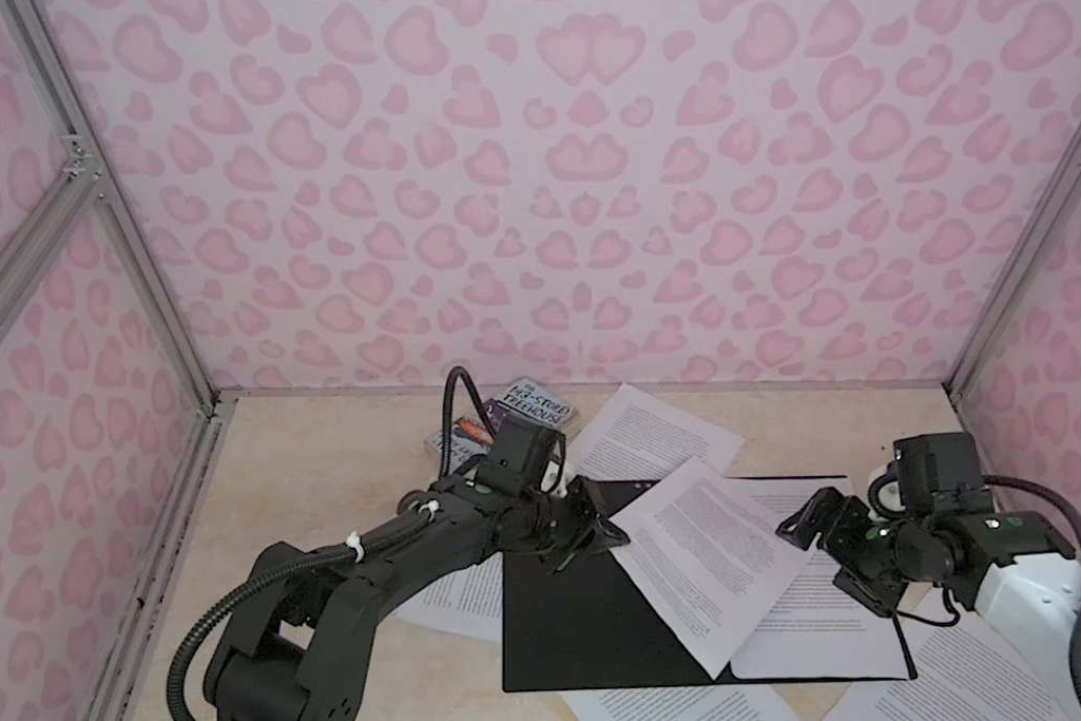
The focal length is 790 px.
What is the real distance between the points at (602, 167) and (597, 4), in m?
0.19
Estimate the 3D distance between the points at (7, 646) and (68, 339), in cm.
35.6
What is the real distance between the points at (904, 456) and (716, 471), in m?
0.45
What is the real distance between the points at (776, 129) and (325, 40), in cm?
53.6
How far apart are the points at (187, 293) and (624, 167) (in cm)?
63.9
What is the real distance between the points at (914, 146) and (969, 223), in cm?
15.8
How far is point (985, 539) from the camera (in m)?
0.58
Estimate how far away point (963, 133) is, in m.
0.96
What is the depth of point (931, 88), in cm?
92.2
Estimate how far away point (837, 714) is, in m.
0.90
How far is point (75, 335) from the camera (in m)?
0.96
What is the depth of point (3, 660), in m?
0.83
